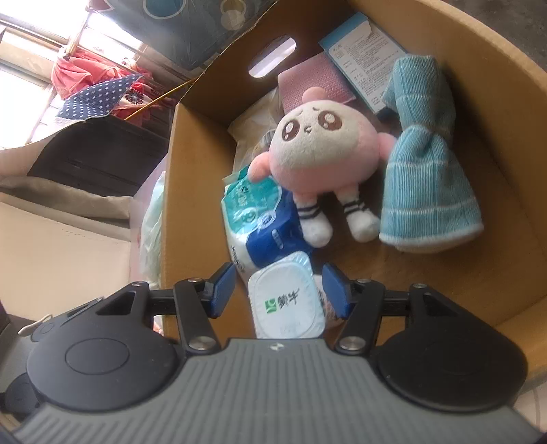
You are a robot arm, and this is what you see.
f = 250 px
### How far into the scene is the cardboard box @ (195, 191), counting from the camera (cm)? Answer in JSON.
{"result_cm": 27.1}

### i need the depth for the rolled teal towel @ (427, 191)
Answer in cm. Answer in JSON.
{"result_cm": 14.4}

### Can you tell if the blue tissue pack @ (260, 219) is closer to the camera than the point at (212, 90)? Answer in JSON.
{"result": true}

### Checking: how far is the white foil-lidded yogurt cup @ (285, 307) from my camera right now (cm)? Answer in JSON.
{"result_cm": 16.7}

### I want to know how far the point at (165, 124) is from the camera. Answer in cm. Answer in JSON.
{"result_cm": 144.5}

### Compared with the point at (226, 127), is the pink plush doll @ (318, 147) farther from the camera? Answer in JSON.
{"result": false}

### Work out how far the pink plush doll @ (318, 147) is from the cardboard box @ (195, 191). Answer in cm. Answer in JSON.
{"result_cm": 15.1}

